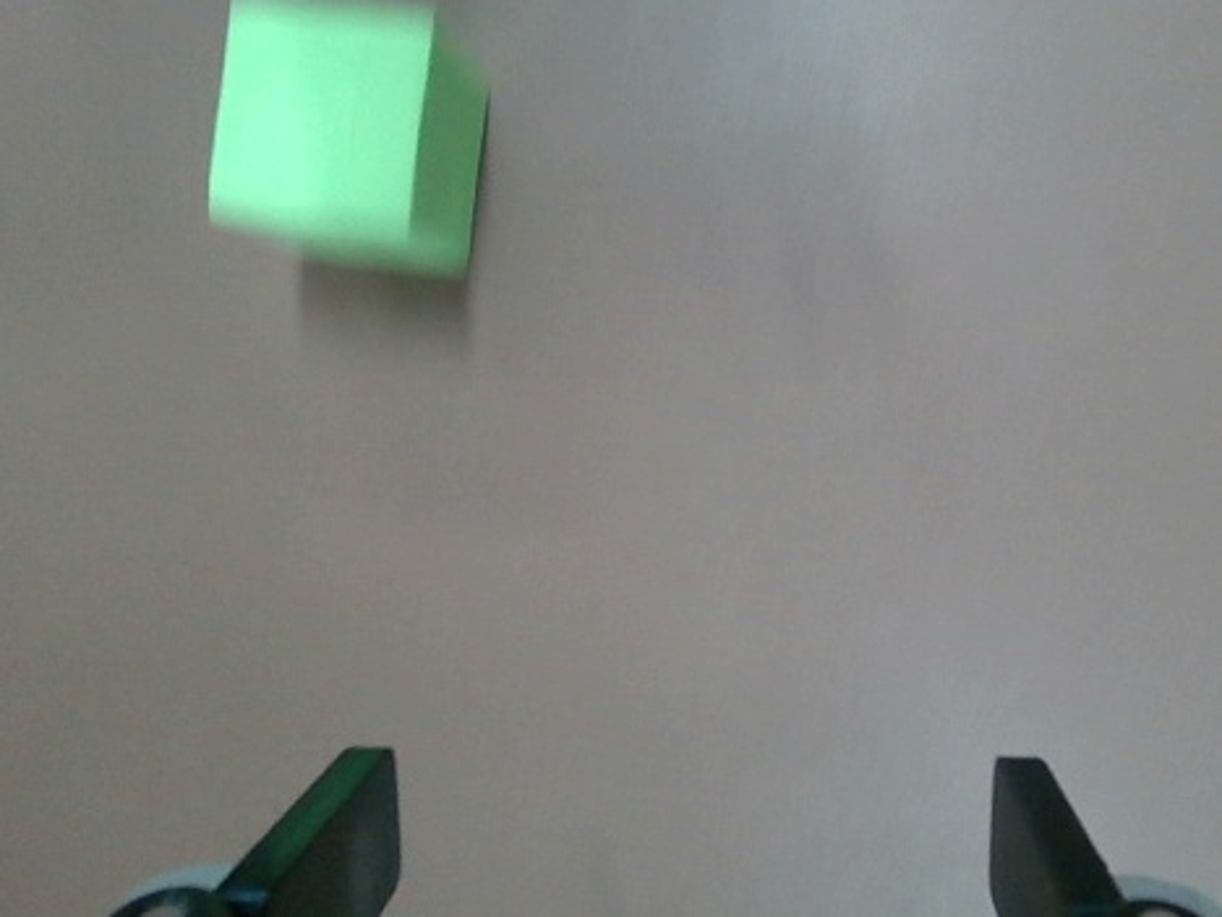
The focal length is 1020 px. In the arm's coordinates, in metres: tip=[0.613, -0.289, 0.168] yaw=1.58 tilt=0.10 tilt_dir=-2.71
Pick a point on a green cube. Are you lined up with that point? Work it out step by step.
Green cube: at (345, 131)
Spot straight below the gripper: (753, 613)
Error right in the image: about -0.108 m
Error up in the image: about 0.148 m
Image right, in the arm's axes = (cos(yaw), sin(yaw)) = (cos(1.58), sin(1.58)) = (-0.009, 1.000)
Image up, in the arm's axes = (-sin(yaw), cos(yaw)) = (-1.000, -0.009)
Move = error right * image right + error up * image up = -0.108 * (-0.009, 1.000) + 0.148 * (-1.000, -0.009) = (-0.147, -0.109) m
Target = tip + move = (0.613, -0.289) + (-0.147, -0.109) = (0.466, -0.398) m
Distance to move = sqrt((-0.147)^2 + (-0.109)^2) = 0.183 m
Lined up (within 0.02 m)? 0.183 >= 0.02, so no
